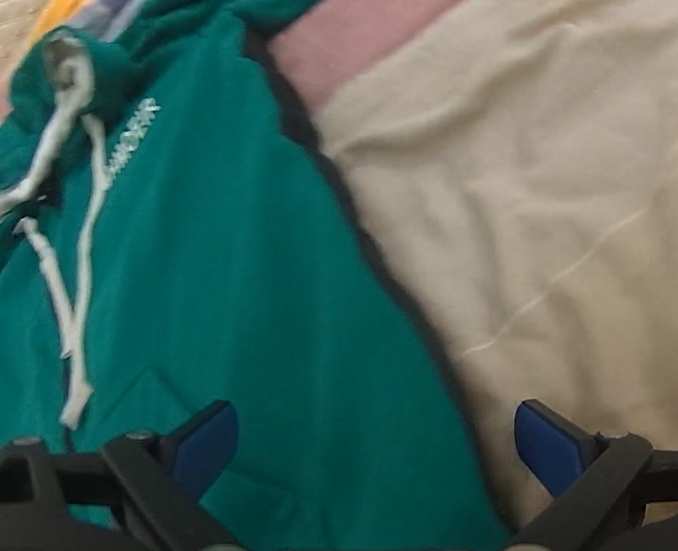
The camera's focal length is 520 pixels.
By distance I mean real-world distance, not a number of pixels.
Q: How far does the spot at <193, 509> sit from the spot at <462, 5>?
A: Roughly 26.9 cm
Q: what is distance between the spot at <337, 175> and the spot at <114, 295>
A: Roughly 16.9 cm
Q: Say whether the spot at <462, 5> sits closer to the lens than the spot at <609, 356> does.
A: No
Q: Tell me whether the spot at <529, 286> is closer to the camera than the spot at <193, 509>.
A: No
Q: Which is nearer to us in this shot, the spot at <337, 175> or the spot at <114, 295>?
A: The spot at <337, 175>
Q: Are the camera and the spot at <318, 133> less than 70 cm apart?
A: Yes
